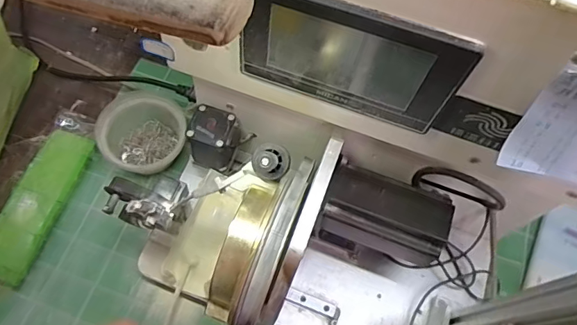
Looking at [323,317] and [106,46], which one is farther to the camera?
[106,46]

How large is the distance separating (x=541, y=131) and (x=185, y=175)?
0.359 meters

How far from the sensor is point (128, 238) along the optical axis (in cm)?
49.0

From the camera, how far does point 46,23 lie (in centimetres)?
61.9

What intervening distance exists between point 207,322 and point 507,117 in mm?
340

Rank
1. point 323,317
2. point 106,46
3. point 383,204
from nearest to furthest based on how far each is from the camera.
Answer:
point 383,204 < point 323,317 < point 106,46

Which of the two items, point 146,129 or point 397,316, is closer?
point 397,316

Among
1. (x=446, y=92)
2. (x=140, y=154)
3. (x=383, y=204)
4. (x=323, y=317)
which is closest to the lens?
(x=446, y=92)

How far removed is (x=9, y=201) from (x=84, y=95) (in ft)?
0.567

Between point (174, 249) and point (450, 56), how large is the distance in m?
0.322

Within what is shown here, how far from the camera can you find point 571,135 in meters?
0.271

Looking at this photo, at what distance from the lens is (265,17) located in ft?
0.887

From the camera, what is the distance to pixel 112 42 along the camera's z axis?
61.2 centimetres

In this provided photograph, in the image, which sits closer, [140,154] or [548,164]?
[548,164]

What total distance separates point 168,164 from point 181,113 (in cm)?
6.7

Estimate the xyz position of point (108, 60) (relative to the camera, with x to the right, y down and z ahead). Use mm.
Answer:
(-245, -138, 598)

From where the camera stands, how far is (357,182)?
16.13 inches

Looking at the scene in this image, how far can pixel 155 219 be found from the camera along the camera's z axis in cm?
35.8

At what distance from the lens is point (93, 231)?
491mm

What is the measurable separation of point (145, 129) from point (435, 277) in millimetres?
369

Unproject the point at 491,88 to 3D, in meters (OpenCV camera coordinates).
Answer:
(0.113, -0.041, 0.265)

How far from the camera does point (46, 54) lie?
1.917ft

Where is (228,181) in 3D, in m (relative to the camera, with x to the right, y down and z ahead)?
(-0.046, 0.015, 0.341)
